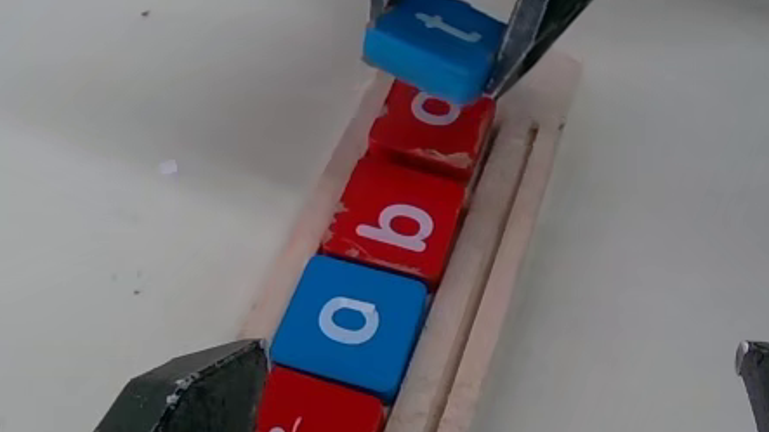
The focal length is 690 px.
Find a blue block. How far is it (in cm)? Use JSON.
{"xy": [348, 330], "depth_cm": 16.6}
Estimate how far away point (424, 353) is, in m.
0.169
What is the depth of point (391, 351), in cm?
16.4
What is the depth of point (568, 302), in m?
0.185
